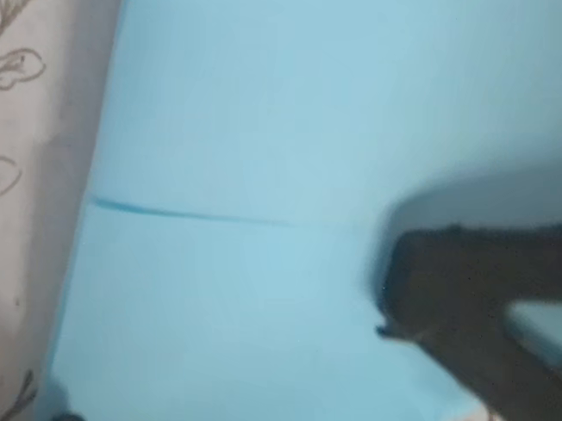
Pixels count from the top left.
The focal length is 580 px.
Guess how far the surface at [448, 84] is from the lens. ~5.0in
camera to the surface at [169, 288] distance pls ~4.2in
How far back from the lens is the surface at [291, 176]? ~4.5in
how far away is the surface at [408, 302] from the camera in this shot ~4.5in
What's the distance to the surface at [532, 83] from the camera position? ~5.4in
